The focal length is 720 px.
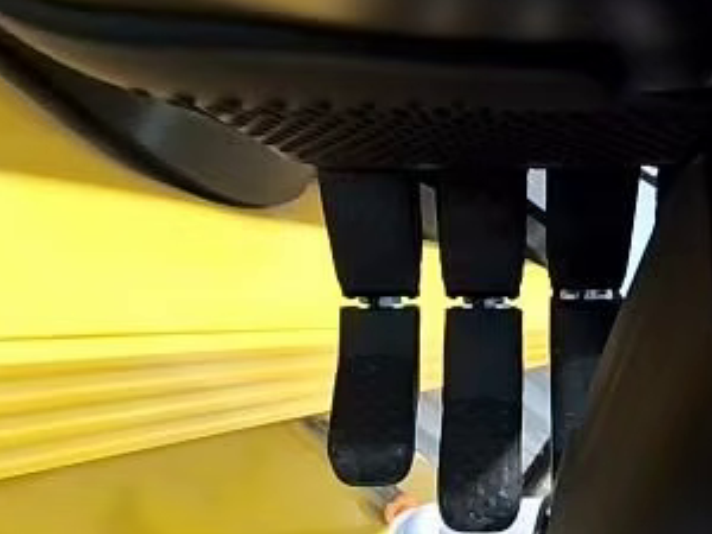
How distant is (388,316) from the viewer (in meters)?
0.147

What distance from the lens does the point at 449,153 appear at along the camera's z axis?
0.086 m

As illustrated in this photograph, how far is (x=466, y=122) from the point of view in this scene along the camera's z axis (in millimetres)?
75

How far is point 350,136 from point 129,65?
0.025 meters

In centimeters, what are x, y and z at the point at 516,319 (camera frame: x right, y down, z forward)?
(3.3, 1.1, 14.6)

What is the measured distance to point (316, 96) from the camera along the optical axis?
0.218 feet

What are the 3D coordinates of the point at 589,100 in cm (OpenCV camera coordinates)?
(1.9, -1.4, 5.9)

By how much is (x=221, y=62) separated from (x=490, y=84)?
0.022 metres

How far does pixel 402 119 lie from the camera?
0.078 m

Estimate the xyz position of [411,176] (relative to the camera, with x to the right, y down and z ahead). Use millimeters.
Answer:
(10, -16, 133)

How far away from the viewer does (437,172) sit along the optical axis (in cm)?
13.5

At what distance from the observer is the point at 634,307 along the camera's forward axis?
0.197ft

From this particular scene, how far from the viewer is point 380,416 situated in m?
0.146

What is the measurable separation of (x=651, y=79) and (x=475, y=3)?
0.049 feet

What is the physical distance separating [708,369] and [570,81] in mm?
26

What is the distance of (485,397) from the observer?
14.3 cm
